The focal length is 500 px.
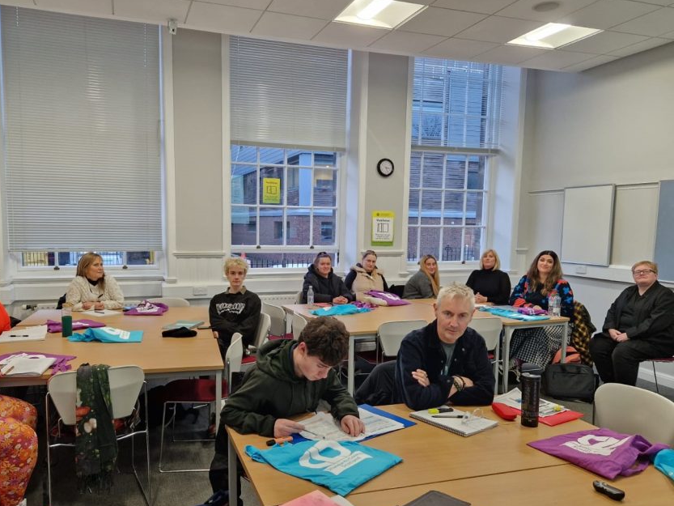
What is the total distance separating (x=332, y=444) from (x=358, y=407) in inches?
18.8

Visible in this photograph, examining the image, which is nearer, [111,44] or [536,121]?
[111,44]

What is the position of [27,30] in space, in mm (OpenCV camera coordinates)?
(-3307, -2370, 5202)

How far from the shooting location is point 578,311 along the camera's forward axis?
513 centimetres

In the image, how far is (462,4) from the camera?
4.35 metres

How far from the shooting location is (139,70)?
5639mm

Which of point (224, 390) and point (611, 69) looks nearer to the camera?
point (224, 390)

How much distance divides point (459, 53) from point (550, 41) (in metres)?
0.93

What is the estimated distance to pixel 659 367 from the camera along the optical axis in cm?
556

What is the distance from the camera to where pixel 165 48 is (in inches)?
217

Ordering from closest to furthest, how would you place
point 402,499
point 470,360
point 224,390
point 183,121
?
1. point 402,499
2. point 470,360
3. point 224,390
4. point 183,121

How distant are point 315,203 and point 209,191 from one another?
149cm

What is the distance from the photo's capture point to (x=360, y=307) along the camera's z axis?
4.93 m

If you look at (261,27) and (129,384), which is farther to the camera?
(261,27)

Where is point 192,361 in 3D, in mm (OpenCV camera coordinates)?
(-898, 672, 3010)

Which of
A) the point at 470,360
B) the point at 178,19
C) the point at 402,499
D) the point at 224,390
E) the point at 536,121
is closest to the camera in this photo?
the point at 402,499

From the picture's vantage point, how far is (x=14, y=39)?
203 inches

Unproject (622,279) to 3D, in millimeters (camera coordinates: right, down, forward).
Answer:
(3290, 315, 5912)

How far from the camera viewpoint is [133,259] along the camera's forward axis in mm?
5907

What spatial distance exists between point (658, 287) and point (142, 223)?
17.7 feet

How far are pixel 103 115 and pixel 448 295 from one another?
4753 mm

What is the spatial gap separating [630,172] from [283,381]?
17.7 feet

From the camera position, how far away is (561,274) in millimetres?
5212
